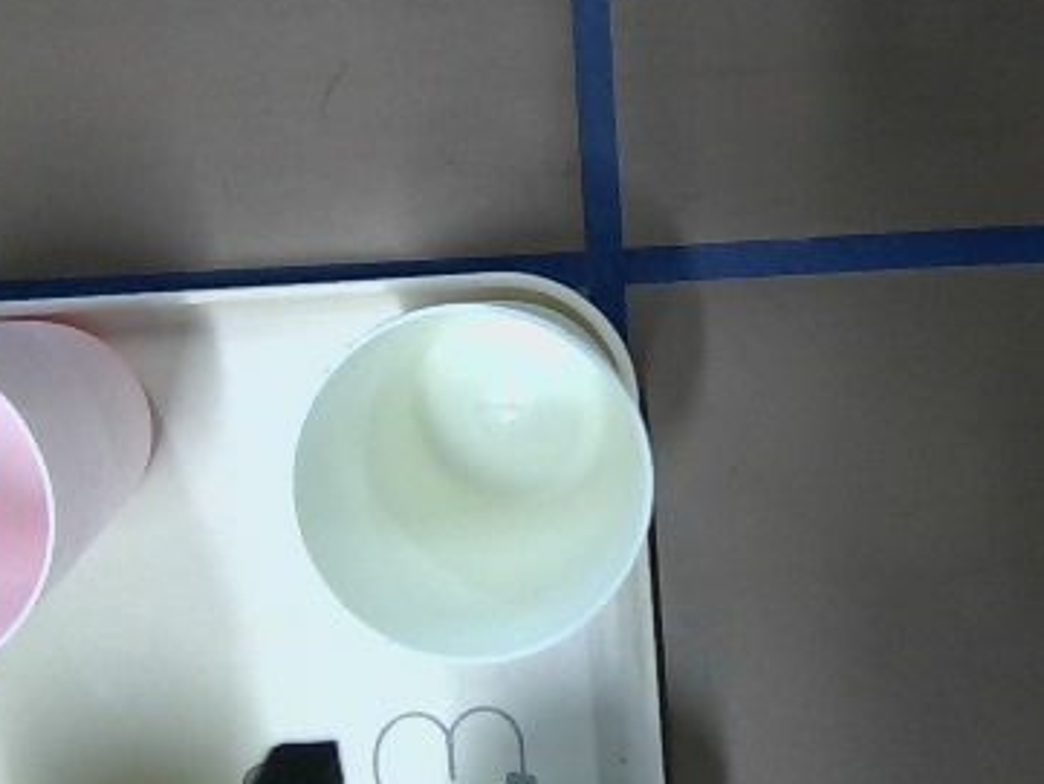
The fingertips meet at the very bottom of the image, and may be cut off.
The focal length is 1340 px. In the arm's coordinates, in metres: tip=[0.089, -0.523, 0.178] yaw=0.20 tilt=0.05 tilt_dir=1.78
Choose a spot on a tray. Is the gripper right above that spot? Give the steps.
Tray: pixel (195, 643)
Going straight down, the gripper lands at: (713, 448)
Gap right in the picture ≈ -0.144 m
Gap up in the picture ≈ -0.051 m
Picture right, in the arm's axes = (cos(yaw), sin(yaw)) = (cos(0.20), sin(0.20)) = (0.980, 0.199)
Picture up, in the arm's axes = (-sin(yaw), cos(yaw)) = (-0.199, 0.980)
Move = gap right × picture right + gap up × picture up = -0.144 × (0.980, 0.199) + (-0.051) × (-0.199, 0.980) = (-0.131, -0.079) m
Goal = tip + move = (0.089, -0.523) + (-0.131, -0.079) = (-0.042, -0.602) m
Distance to move = √((-0.131)² + (-0.079)²) = 0.153 m
Lined up (within 0.02 m)? 0.153 ≥ 0.02, so no
